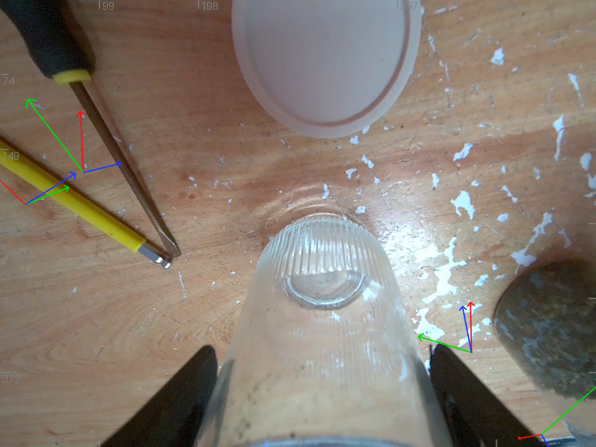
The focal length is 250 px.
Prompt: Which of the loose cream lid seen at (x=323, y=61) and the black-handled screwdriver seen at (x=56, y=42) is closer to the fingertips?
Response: The loose cream lid

